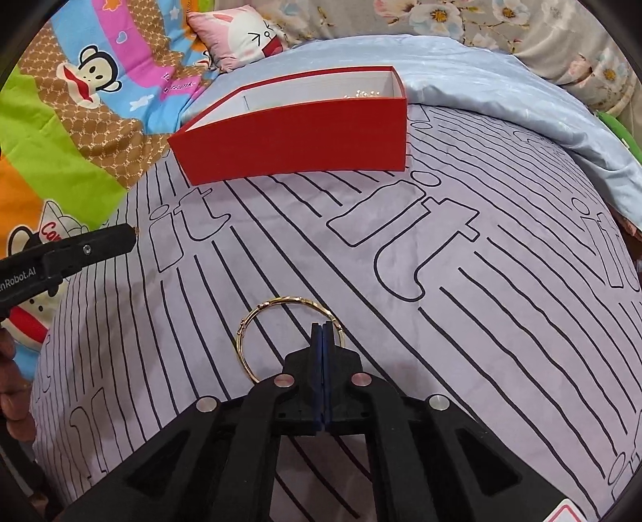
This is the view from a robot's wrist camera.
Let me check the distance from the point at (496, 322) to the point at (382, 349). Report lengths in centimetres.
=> 6.7
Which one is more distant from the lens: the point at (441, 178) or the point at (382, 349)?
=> point at (441, 178)
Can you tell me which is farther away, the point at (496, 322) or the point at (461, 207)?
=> point at (461, 207)
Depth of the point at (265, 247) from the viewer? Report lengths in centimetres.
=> 16.9
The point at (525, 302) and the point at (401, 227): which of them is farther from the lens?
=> point at (401, 227)
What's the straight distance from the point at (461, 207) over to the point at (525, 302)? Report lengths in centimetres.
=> 8.4
